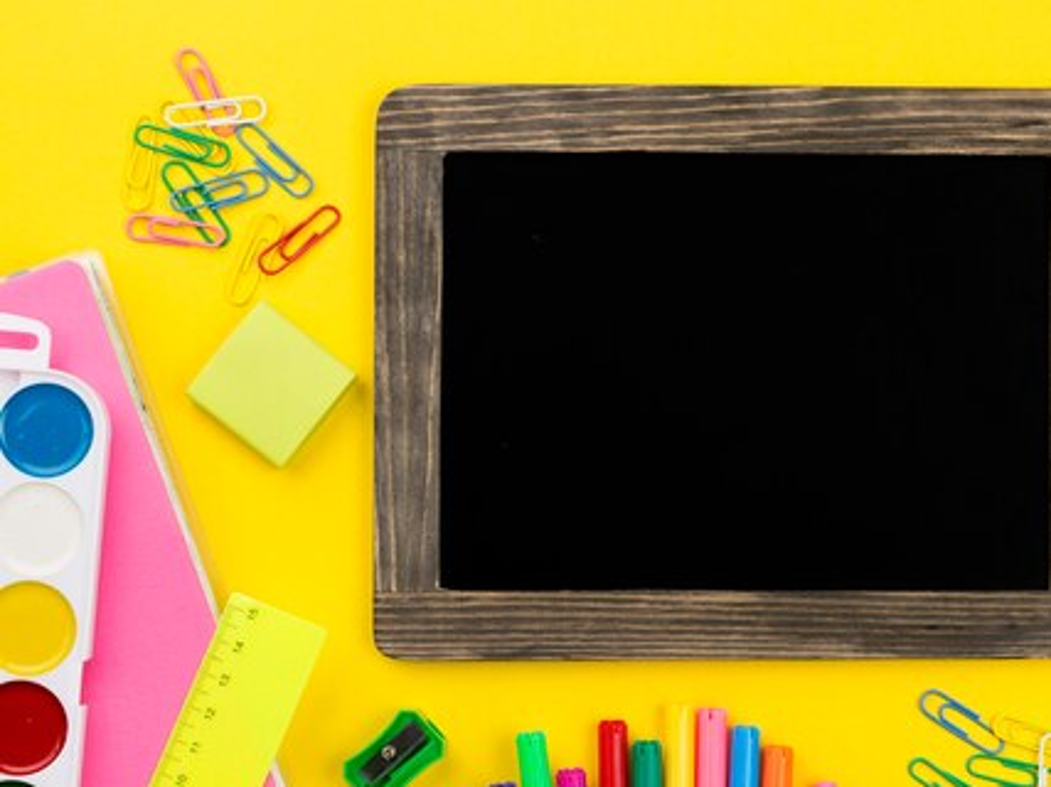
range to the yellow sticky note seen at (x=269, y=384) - 0.626 meters
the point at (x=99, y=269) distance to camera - 0.632 meters
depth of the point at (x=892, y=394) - 0.627 meters
